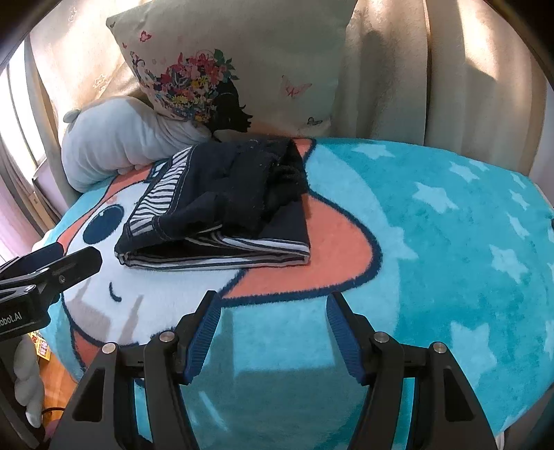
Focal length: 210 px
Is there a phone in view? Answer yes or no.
no
Tell me the distance from the camera to pixel x=435, y=261. [metres]
roughly 0.139 m
Tell me the distance from the viewpoint to pixel x=258, y=300. [metres]
roughly 0.146 m
